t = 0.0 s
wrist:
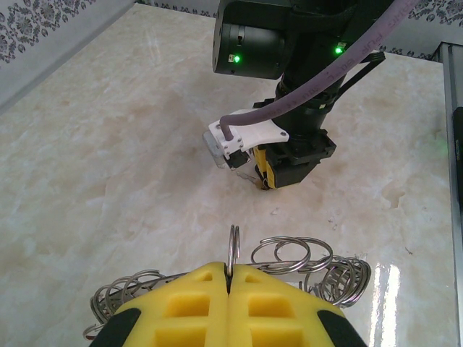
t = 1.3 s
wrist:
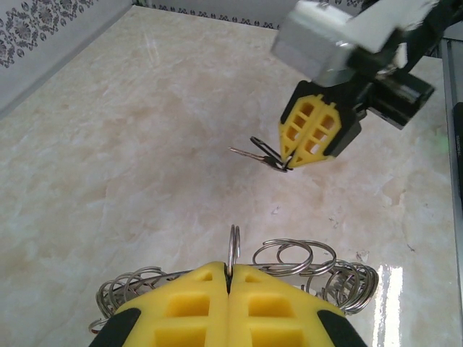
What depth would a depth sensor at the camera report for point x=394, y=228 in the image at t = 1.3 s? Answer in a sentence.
Point x=394, y=228 in the image at t = 1.3 s sits 0.351 meters from the camera.

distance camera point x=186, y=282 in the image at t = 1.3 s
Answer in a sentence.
Relative to the camera, point x=186, y=282 in the image at t = 1.3 s sits at a depth of 0.077 meters.

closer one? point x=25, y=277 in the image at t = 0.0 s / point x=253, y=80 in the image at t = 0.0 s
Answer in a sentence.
The nearer to the camera, of point x=25, y=277 in the image at t = 0.0 s and point x=253, y=80 in the image at t = 0.0 s, is point x=25, y=277 in the image at t = 0.0 s.

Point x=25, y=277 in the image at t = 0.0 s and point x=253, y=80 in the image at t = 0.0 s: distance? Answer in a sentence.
The segment joining point x=25, y=277 in the image at t = 0.0 s and point x=253, y=80 in the image at t = 0.0 s has a length of 0.457 meters.

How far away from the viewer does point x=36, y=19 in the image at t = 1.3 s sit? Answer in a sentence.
Along the camera's viewing axis, point x=36, y=19 in the image at t = 1.3 s is 0.538 meters out.

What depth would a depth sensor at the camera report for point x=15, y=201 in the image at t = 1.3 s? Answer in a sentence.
Point x=15, y=201 in the image at t = 1.3 s sits 0.389 meters from the camera.

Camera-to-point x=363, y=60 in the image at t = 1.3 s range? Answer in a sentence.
By my estimate, point x=363, y=60 in the image at t = 1.3 s is 0.148 meters from the camera.

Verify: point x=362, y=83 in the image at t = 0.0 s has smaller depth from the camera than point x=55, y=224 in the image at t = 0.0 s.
No

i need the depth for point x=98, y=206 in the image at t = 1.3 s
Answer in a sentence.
The z-distance from the camera to point x=98, y=206 in the image at t = 1.3 s is 0.382 meters.

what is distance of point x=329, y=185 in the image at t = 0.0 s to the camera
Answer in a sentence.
The distance between the camera and point x=329, y=185 in the image at t = 0.0 s comes out to 0.392 meters.

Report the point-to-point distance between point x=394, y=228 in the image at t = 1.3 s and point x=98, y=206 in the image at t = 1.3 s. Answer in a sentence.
distance from point x=394, y=228 in the image at t = 1.3 s to point x=98, y=206 in the image at t = 1.3 s is roughly 0.384 meters

